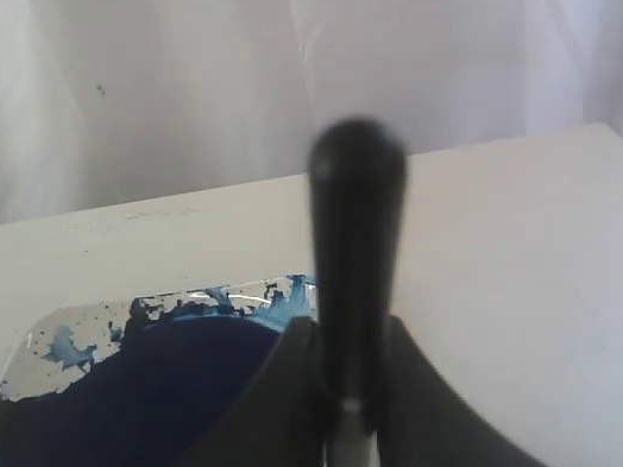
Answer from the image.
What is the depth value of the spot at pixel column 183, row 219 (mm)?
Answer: It's about 583 mm away.
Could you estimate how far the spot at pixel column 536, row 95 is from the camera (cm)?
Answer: It's about 65.7 cm away.
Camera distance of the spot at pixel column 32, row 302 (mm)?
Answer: Roughly 516 mm from the viewpoint.
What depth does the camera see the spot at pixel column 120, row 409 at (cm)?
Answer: Depth: 39.8 cm.
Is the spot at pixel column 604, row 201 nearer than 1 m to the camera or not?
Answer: Yes.
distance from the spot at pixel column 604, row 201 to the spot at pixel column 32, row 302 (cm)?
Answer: Straight line: 50.1 cm.
